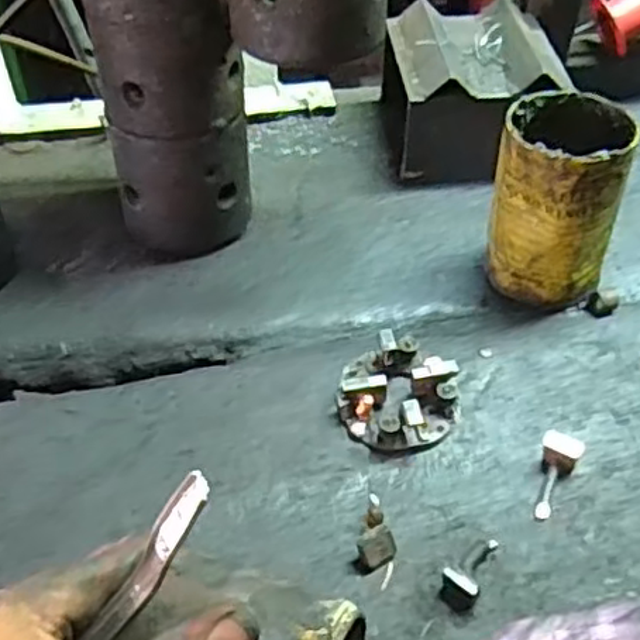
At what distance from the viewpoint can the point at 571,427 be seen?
0.473m

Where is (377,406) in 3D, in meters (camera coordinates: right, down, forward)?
(0.032, 0.049, 0.475)

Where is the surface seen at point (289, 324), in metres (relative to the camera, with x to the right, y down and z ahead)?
(-0.019, 0.003, 0.538)

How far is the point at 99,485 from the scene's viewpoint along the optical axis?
0.458 m

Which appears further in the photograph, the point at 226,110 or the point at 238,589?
the point at 226,110

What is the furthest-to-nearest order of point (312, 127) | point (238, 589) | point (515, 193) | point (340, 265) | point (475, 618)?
point (312, 127)
point (340, 265)
point (515, 193)
point (475, 618)
point (238, 589)

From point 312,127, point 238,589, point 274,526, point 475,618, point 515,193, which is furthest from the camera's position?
point 312,127

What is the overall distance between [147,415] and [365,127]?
31.9 centimetres

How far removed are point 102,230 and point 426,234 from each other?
23.4cm

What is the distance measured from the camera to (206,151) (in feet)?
1.729

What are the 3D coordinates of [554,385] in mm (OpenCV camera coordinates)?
(139, 39, 494)

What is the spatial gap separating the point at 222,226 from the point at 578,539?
301 millimetres

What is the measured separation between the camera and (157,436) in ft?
1.567

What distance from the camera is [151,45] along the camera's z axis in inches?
18.54

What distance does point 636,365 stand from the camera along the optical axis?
50.1 cm

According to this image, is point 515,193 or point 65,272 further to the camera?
point 65,272

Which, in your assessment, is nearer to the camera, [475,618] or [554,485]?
[475,618]

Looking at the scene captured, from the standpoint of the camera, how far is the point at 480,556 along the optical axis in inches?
16.47

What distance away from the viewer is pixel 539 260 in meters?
0.510

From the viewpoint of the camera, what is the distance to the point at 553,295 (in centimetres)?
52.9

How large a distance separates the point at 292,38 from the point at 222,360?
0.654 feet

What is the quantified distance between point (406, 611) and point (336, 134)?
0.398 m

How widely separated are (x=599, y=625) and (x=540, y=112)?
1.084ft
